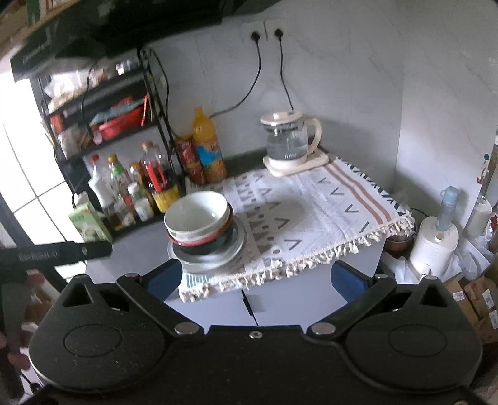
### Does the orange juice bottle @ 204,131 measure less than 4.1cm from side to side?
No.

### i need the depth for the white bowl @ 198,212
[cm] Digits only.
58.2

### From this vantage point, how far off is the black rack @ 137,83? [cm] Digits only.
64.2

